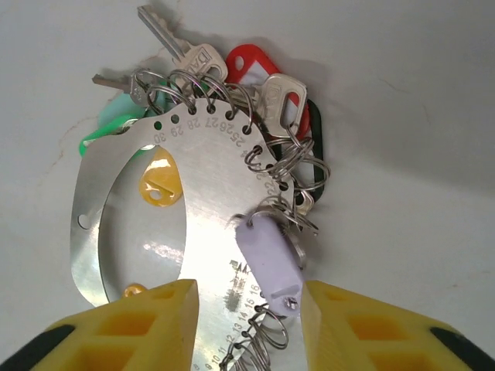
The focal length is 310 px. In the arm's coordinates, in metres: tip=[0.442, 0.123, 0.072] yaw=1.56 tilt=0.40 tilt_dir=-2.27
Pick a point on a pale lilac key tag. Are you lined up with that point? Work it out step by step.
Pale lilac key tag: pixel (271, 259)
Spot straight below the gripper: (279, 244)
Error right in the image ≈ -0.004 m
Error up in the image ≈ -0.008 m
Image right, in the arm's axes = (cos(yaw), sin(yaw)) = (cos(1.56), sin(1.56)) = (0.011, 1.000)
Image up, in the arm's axes = (-sin(yaw), cos(yaw)) = (-1.000, 0.011)
Move = error right * image right + error up * image up = -0.004 * (0.011, 1.000) + (-0.008) * (-1.000, 0.011) = (0.008, -0.004) m
New position = tip + move = (0.442, 0.123) + (0.008, -0.004) = (0.450, 0.119) m
Length of the move = sqrt(0.008^2 + (-0.004)^2) = 0.009 m
Lined up (within 0.02 m)? 0.009 < 0.02, so yes
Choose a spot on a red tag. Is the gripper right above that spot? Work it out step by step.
Red tag: pixel (247, 66)
Spot straight below the gripper: (279, 244)
Error right in the image ≈ -0.018 m
Error up in the image ≈ 0.075 m
Image right, in the arm's axes = (cos(yaw), sin(yaw)) = (cos(1.56), sin(1.56)) = (0.011, 1.000)
Image up, in the arm's axes = (-sin(yaw), cos(yaw)) = (-1.000, 0.011)
Move = error right * image right + error up * image up = -0.018 * (0.011, 1.000) + 0.075 * (-1.000, 0.011) = (-0.075, -0.017) m
New position = tip + move = (0.442, 0.123) + (-0.075, -0.017) = (0.367, 0.106) m
Length of the move = sqrt((-0.075)^2 + (-0.017)^2) = 0.077 m
Lined up (within 0.02 m)? 0.077 >= 0.02, so no
